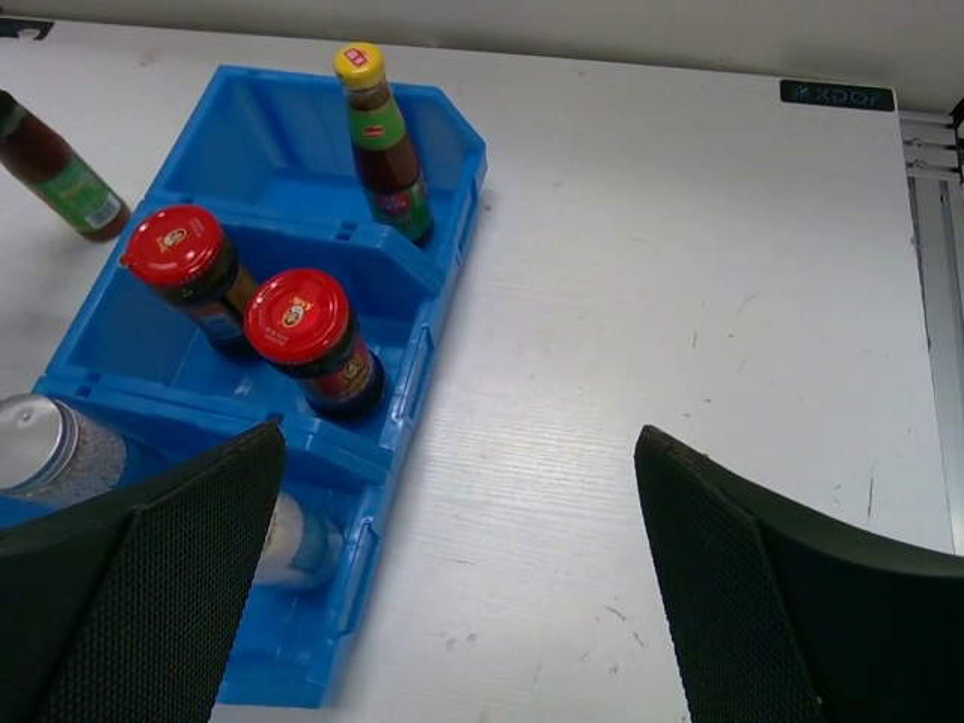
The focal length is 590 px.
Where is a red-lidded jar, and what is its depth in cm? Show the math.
Pixel: (298, 320)
Edge pixels: (288, 376), (353, 313)
Apparent span = √((353 - 288)² + (376 - 313)²) = 91 px
Actual span ≈ 5.7 cm
Distance = focal length × actual span / apparent span = 590 × 5.7 / 91 = 37.0 cm
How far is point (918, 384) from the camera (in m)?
0.465
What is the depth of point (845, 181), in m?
0.552
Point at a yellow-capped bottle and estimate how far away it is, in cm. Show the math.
Pixel: (386, 158)
Edge pixels: (354, 156), (408, 137)
Apparent span = √((408 - 354)² + (156 - 137)²) = 57 px
Actual span ≈ 4.3 cm
Distance = focal length × actual span / apparent span = 590 × 4.3 / 57 = 44.5 cm
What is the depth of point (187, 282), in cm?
39.7
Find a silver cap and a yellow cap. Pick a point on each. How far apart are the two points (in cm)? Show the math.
Silver cap: at (38, 428), depth ≈ 33.2 cm
Yellow cap: at (359, 64), depth ≈ 38.2 cm
Difference in the image plane ≈ 29.0 cm
Depth difference = 38.2 - 33.2 = 5.0 cm
Straight-line distance = √(difference in the image plane² + depth difference²) = √(29.0² + 5.0²) = 29.4 cm
